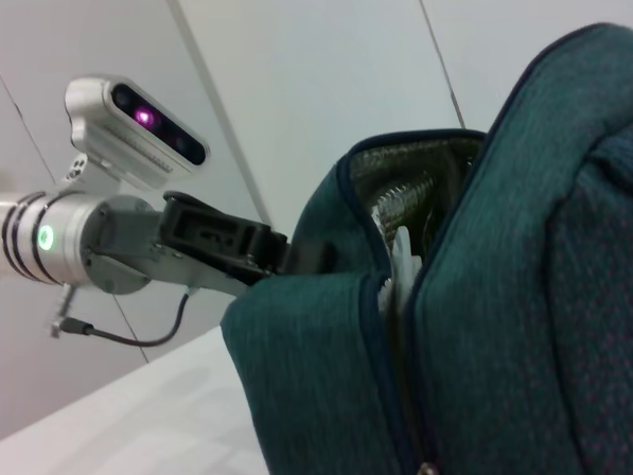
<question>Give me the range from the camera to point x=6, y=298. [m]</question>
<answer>It's 1.443 m away.</answer>
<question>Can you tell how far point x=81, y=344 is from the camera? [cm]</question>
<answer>I'd estimate 150.4 cm.</answer>
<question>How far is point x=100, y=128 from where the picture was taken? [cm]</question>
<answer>Its depth is about 38.2 cm.</answer>
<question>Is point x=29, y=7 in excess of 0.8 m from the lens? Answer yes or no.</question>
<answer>yes</answer>
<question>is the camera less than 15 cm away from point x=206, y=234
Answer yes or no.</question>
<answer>no</answer>
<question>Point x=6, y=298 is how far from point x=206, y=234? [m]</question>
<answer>About 1.321 m apart.</answer>
